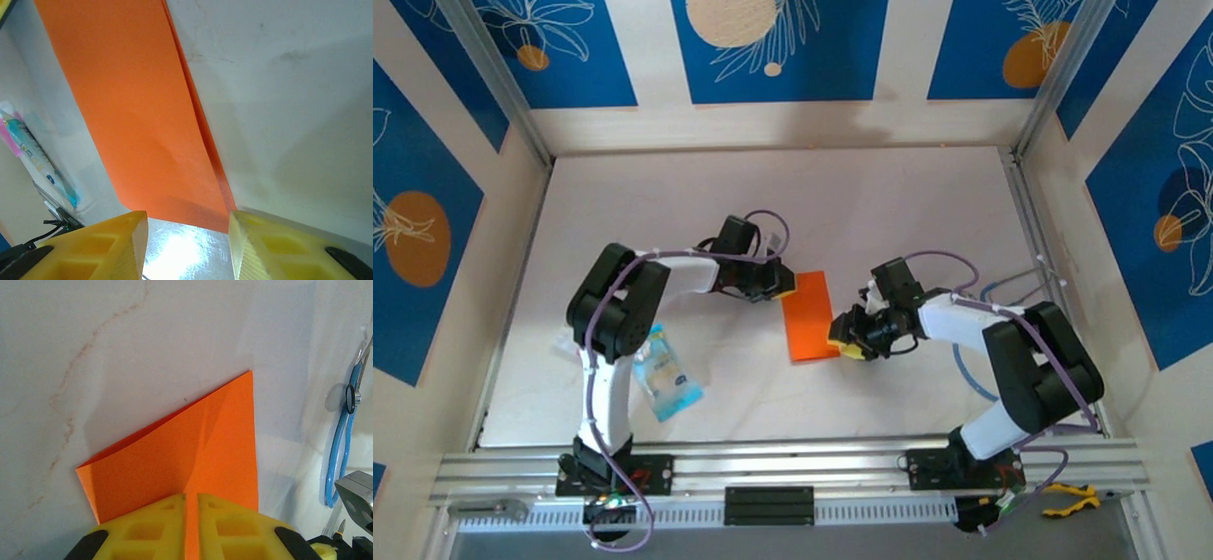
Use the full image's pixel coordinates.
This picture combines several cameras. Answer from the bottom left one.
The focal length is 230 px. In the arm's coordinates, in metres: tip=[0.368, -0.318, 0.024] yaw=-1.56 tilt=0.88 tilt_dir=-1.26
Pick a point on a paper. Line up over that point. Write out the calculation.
Paper: at (192, 438)
Going straight down, the gripper lands at: (180, 499)
Offset right in the image ≈ 0.007 m
Offset up in the image ≈ 0.025 m
Image right, in the arm's axes = (cos(yaw), sin(yaw)) = (cos(-1.56), sin(-1.56)) = (0.011, -1.000)
Image up, in the arm's axes = (-sin(yaw), cos(yaw)) = (1.000, 0.011)
Move = offset right × image right + offset up × image up = 0.007 × (0.011, -1.000) + 0.025 × (1.000, 0.011) = (0.025, -0.007) m
Target = tip + move = (0.368, -0.318) + (0.025, -0.007) = (0.393, -0.325) m
Length of the move = √(0.025² + (-0.007)²) = 0.026 m
Lined up already (within 0.02 m)? 0.026 ≥ 0.02, so no
